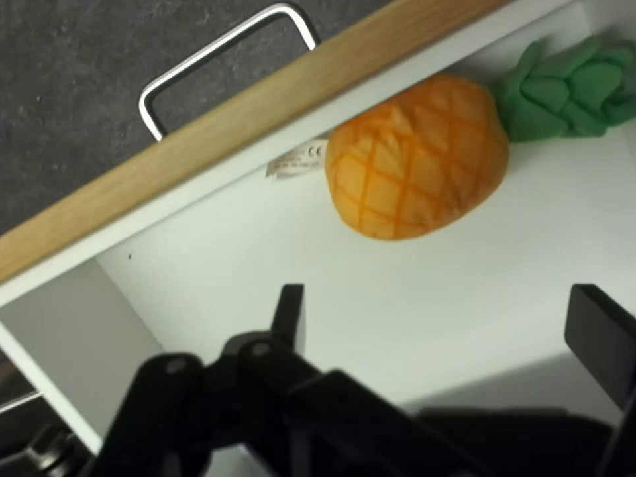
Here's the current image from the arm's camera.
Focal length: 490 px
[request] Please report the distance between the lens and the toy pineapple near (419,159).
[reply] Depth: 233 mm.
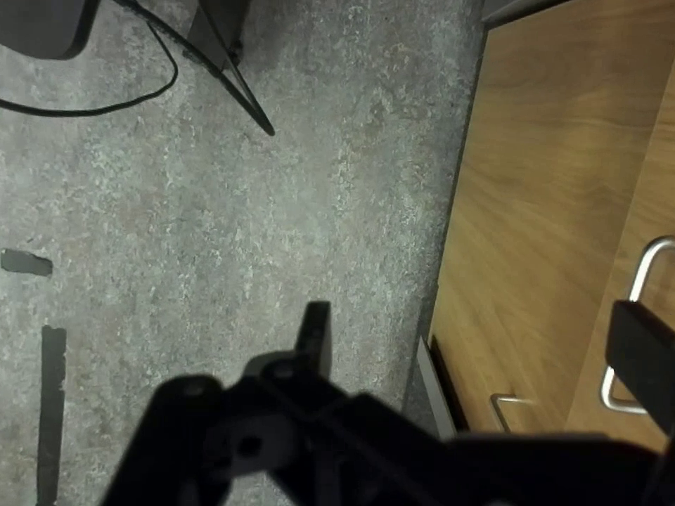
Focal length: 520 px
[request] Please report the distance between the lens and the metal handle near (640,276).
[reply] Depth: 288 mm.
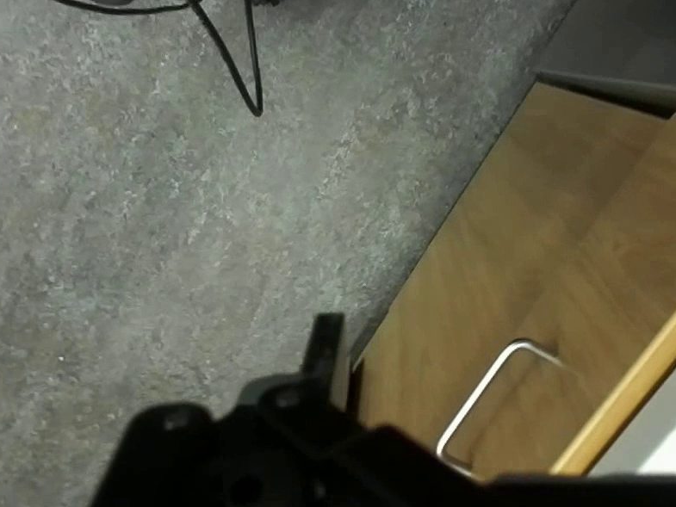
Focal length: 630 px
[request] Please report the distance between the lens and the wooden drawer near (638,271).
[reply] Depth: 361 mm.
